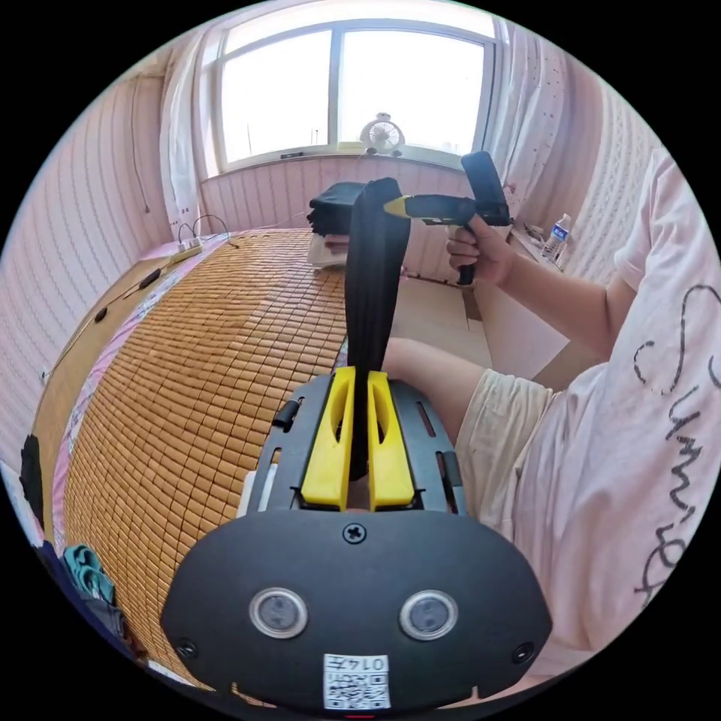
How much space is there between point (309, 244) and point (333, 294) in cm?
46.1

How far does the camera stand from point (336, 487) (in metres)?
0.06

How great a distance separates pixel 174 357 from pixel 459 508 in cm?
78.9

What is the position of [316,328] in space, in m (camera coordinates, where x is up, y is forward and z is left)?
(0.110, 0.592, 0.130)

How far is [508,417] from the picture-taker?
0.962 ft

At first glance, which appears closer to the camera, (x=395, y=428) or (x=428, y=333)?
(x=395, y=428)

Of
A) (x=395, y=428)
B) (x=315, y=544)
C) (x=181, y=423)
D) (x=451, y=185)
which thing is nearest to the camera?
(x=315, y=544)

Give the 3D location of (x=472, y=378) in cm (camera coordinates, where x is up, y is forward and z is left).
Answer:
(-2.1, 35.3, -20.0)

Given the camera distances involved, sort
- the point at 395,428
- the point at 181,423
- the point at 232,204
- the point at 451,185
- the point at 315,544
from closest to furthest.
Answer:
the point at 315,544 → the point at 395,428 → the point at 181,423 → the point at 451,185 → the point at 232,204

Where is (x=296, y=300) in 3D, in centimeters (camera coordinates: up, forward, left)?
(22.4, 66.6, 22.0)

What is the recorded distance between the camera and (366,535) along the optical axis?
1.76 inches

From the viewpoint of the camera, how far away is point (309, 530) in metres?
0.04

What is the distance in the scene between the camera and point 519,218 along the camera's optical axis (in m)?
0.95

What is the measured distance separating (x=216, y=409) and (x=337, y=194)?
0.81 meters

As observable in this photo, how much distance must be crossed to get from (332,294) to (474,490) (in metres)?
0.66

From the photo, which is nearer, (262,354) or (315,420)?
(315,420)

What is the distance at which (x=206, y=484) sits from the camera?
33.5 cm

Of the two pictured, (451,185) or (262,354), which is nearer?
(262,354)

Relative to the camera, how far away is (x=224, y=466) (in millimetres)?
363

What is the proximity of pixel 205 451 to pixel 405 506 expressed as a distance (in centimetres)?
50.5

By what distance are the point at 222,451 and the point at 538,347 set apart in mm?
1317

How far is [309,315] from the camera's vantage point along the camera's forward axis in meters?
0.62

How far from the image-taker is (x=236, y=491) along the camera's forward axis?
338 millimetres
